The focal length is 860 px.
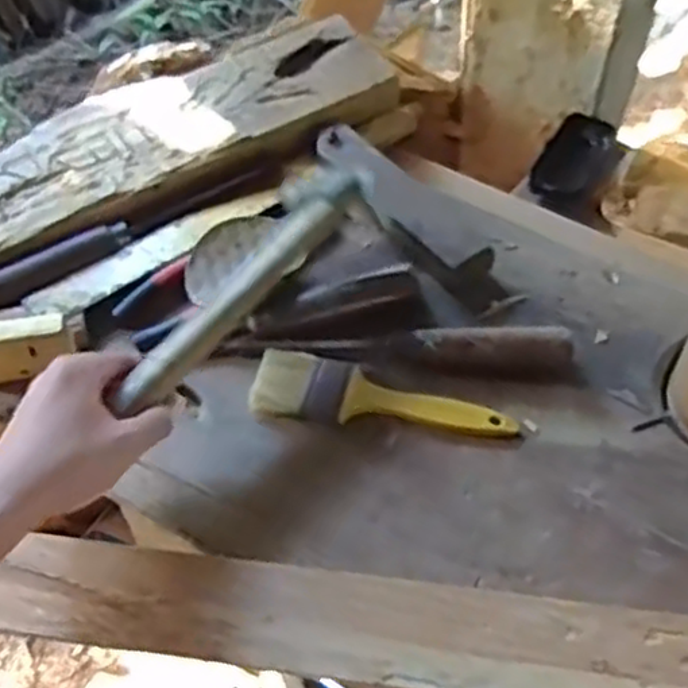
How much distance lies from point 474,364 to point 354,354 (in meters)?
0.084

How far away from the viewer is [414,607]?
507 mm

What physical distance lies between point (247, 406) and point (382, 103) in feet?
1.026

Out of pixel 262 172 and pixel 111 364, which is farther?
pixel 262 172

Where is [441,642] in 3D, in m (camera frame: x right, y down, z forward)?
(0.056, 0.171, 0.489)

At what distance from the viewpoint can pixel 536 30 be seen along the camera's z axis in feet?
2.767

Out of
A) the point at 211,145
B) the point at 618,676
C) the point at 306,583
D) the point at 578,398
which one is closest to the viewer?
the point at 618,676

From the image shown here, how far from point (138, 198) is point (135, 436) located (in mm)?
252

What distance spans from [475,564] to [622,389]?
6.47 inches

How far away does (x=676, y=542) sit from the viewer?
52.0 centimetres

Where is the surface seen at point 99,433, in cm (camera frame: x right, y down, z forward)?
(-13.9, 5.1, 48.2)

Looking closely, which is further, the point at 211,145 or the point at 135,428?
the point at 211,145

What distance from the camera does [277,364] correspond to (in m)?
0.603

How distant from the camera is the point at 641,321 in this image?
62.0cm

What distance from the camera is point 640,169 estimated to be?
2.736 feet

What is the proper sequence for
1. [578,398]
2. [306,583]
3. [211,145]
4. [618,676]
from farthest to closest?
[211,145] → [578,398] → [306,583] → [618,676]

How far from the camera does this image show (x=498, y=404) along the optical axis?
58.1cm

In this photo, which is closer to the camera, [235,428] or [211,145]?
[235,428]

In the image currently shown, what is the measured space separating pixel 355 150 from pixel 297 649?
1.308 feet

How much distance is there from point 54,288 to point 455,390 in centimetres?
31.3

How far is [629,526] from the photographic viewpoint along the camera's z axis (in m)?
0.529

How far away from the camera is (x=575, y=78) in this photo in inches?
33.59

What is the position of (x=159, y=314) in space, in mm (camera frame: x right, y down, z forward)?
(-139, -21, 643)
